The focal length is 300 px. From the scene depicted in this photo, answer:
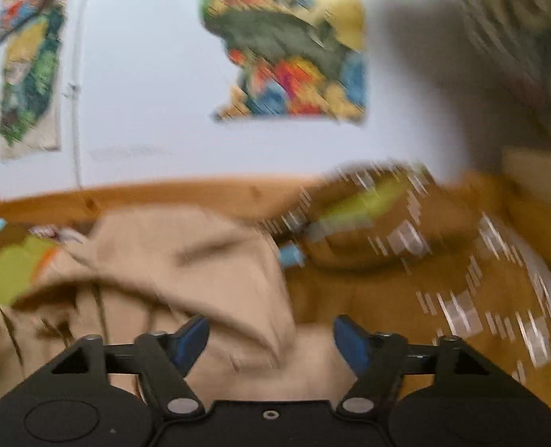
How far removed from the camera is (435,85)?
1.260 feet

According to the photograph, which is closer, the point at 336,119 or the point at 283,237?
the point at 283,237

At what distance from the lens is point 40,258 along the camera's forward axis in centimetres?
35.8

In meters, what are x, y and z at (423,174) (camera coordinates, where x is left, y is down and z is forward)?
(-0.152, -0.053, 0.280)

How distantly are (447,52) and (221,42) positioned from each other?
35.9 centimetres

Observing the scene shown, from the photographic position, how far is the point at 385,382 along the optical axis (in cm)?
6.2

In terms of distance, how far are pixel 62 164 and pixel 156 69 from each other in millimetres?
278

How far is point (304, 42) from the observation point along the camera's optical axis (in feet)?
1.285

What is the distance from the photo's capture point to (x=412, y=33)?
1.191ft

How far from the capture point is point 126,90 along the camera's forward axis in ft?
1.443

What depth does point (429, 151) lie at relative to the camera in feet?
1.370

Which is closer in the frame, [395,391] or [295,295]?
[395,391]

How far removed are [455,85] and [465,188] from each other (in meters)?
0.172

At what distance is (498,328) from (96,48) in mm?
694

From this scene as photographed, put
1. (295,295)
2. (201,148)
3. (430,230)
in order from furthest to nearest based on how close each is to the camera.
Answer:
1. (201,148)
2. (295,295)
3. (430,230)

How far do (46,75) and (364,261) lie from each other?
69.2 cm

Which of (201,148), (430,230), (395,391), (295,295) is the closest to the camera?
(395,391)

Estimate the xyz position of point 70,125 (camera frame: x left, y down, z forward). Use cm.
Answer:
(40.1, -20.4, 46.4)

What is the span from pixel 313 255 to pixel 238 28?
0.364m

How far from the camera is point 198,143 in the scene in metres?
0.455

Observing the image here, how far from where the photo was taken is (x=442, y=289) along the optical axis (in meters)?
0.214

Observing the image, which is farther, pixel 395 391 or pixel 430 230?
pixel 430 230

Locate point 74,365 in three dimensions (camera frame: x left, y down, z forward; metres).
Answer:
(0.060, 0.041, 0.066)
